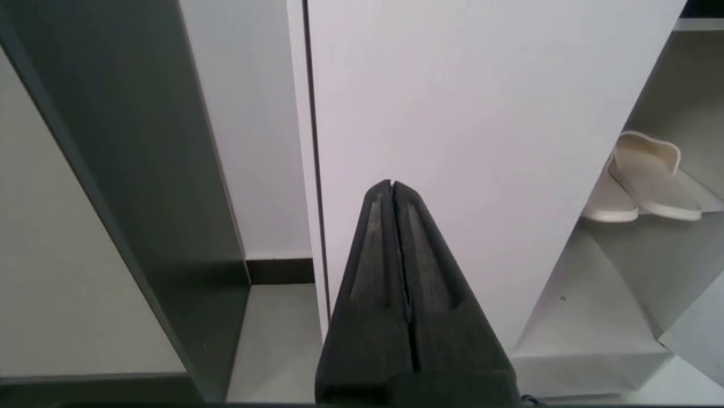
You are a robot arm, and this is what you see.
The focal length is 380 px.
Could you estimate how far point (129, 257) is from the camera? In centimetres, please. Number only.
33.9
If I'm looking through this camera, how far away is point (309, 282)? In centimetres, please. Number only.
75.2
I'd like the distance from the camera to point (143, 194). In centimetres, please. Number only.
35.8
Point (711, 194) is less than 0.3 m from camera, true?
no
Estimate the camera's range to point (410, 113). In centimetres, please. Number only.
26.3
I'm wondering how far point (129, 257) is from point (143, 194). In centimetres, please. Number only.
6.1
